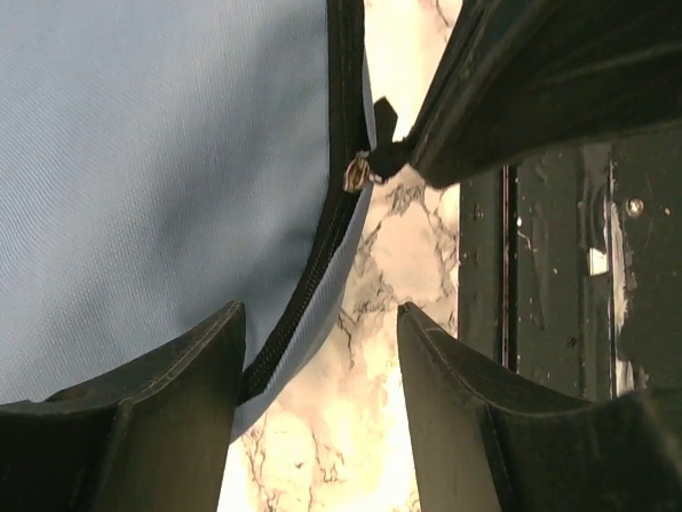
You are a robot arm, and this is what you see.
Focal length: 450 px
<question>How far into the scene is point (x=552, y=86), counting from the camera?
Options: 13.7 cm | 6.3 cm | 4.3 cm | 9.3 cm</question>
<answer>9.3 cm</answer>
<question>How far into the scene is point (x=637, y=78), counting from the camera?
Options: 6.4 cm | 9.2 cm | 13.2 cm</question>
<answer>9.2 cm</answer>
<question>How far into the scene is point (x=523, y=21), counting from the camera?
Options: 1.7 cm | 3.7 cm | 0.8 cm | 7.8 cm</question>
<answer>7.8 cm</answer>
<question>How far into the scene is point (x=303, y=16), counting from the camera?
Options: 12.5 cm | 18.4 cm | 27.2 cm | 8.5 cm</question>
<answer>12.5 cm</answer>
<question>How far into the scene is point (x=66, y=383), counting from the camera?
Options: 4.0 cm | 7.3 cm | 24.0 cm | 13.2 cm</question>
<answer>13.2 cm</answer>
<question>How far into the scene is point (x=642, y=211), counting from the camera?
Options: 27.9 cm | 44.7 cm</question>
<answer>27.9 cm</answer>
